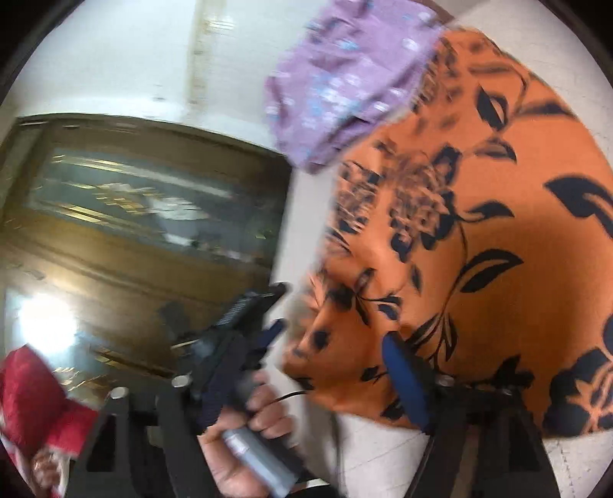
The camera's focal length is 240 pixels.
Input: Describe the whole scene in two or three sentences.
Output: A wide-angle view shows an orange fabric with a dark floral pattern lying on a pale surface, with a purple patterned fabric beyond it. Dark gripper parts are at the bottom of the view, and a hand is near another dark device on the left. A brown wooden piece of furniture with glass-like panes is in the background.
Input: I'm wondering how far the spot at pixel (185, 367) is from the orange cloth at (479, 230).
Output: About 225 mm
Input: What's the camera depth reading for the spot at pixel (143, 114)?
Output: About 740 mm
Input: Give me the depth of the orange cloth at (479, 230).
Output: About 92 mm
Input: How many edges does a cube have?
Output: Twelve edges
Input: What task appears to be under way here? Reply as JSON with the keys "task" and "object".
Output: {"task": "handling or folding fabric", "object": "orange cloth with a dark floral pattern"}
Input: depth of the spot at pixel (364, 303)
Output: About 163 mm
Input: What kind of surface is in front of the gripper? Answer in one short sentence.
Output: It is a pale, light-coloured flat surface.
